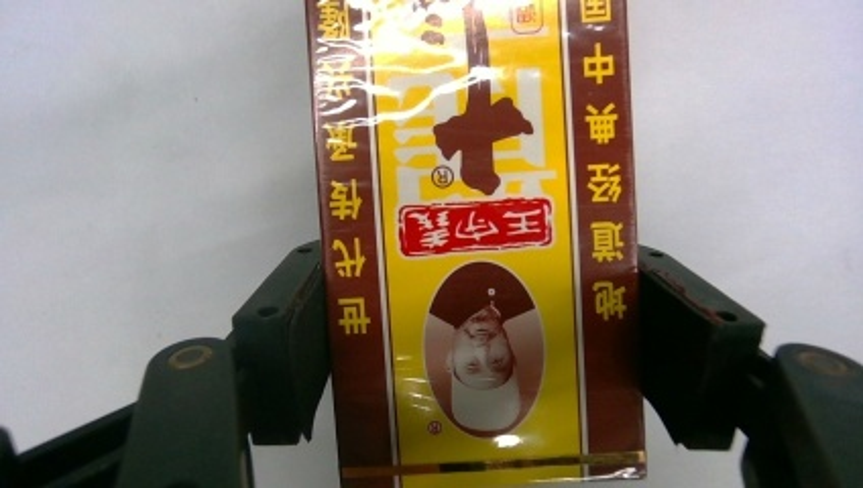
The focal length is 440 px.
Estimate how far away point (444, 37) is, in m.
0.07
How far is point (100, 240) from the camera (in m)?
0.14
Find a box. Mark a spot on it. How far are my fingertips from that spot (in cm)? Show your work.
Where the fingertips would meet: pixel (469, 273), depth: about 11.4 cm
Box: pixel (475, 116), depth: about 7.4 cm
Ahead = object depth - fingertip depth = 7.4 - 11.4 = -4.0 cm
Right of the fingertips: about -0.2 cm
Down from the fingertips: about -2.9 cm
Straight-line distance = sqrt(ahead^2 + right^2 + down^2) = sqrt((-4.0)^2 + (-0.2)^2 + (-2.9)^2) = 4.9 cm
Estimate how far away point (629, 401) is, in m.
0.08
